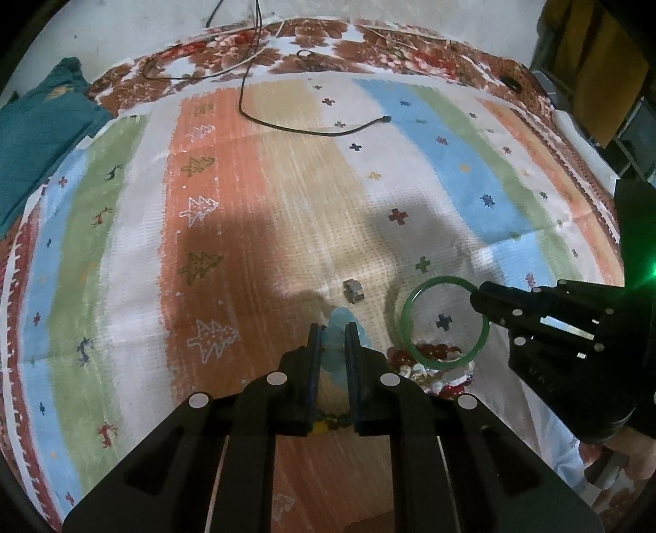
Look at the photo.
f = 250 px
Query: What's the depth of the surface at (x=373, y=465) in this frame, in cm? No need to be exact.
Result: 15
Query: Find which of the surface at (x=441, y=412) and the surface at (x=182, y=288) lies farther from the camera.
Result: surface at (x=182, y=288)
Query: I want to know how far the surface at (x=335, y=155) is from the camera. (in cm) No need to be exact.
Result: 27
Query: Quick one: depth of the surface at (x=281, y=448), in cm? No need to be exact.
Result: 14
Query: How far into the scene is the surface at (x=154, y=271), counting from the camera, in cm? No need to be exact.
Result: 19
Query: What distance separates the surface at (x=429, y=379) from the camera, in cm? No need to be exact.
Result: 18
